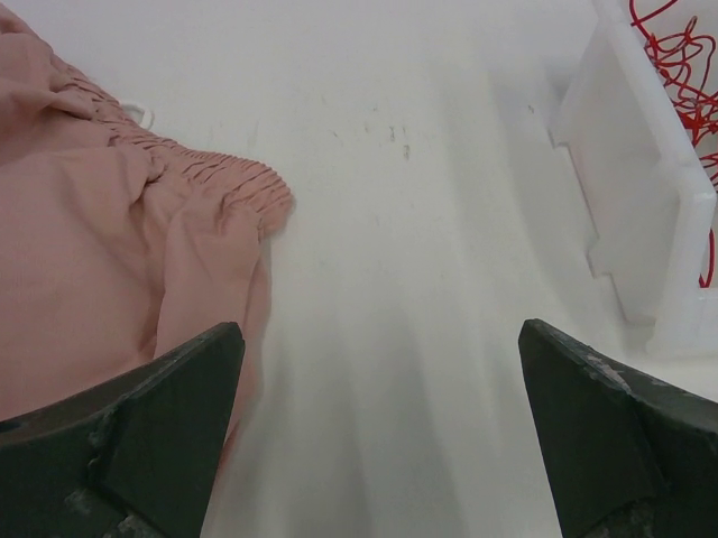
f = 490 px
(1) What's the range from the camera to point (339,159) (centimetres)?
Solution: 27.4 centimetres.
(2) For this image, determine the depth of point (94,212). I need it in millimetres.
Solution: 201 millimetres.
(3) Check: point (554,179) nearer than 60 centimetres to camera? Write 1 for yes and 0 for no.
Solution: 1
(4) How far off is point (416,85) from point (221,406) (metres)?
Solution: 0.247 metres.
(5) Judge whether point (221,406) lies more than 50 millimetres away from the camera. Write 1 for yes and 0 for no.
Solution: 1
